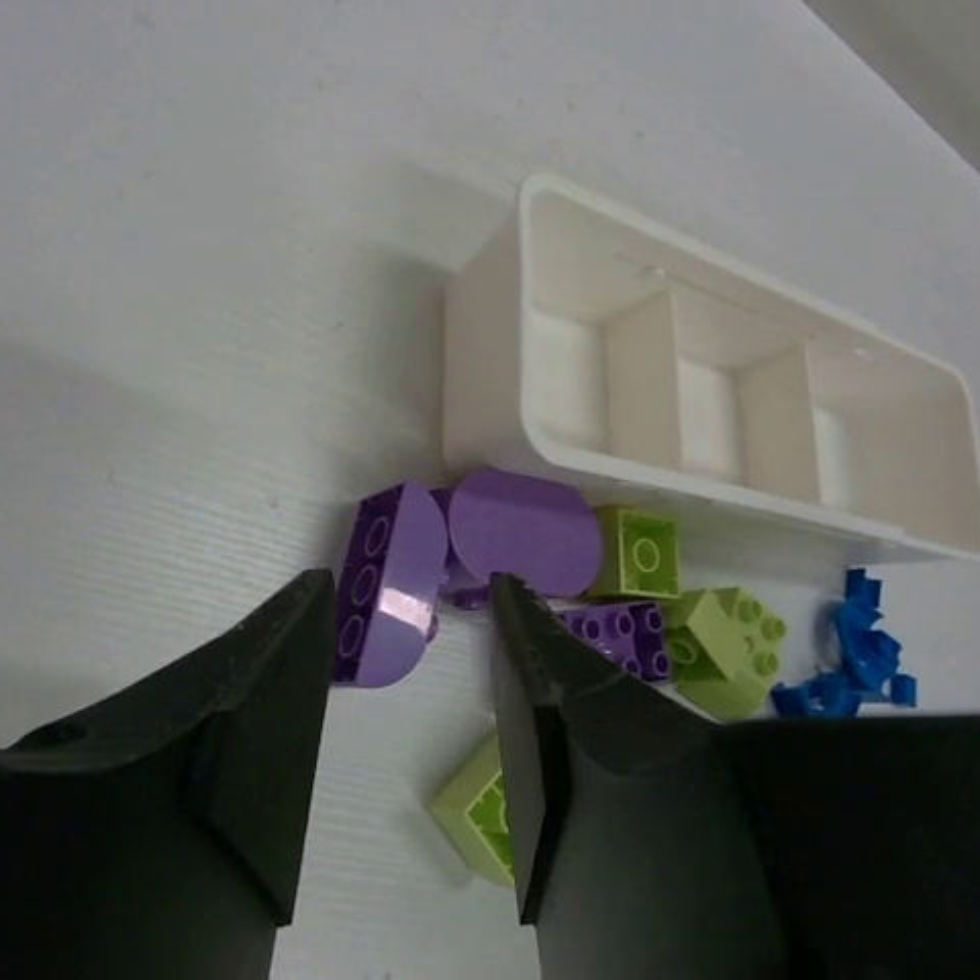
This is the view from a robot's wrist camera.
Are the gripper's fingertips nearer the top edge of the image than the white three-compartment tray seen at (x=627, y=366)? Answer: No.
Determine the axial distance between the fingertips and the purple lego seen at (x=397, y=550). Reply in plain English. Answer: Looking down the gripper's axis, the fingertips are behind the purple lego seen at (x=397, y=550) by 55 millimetres.
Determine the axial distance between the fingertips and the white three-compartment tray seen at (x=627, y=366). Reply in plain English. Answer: Looking down the gripper's axis, the fingertips are behind the white three-compartment tray seen at (x=627, y=366) by 167 millimetres.
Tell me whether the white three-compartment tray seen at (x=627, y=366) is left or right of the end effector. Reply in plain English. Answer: Relative to the gripper, the white three-compartment tray seen at (x=627, y=366) is on the right.
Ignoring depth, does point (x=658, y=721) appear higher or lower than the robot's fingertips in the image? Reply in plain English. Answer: In the image, point (x=658, y=721) appears lower than the robot's fingertips.
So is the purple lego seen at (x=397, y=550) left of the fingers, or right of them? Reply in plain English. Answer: To grasp the purple lego seen at (x=397, y=550), the jaws have to slide left.
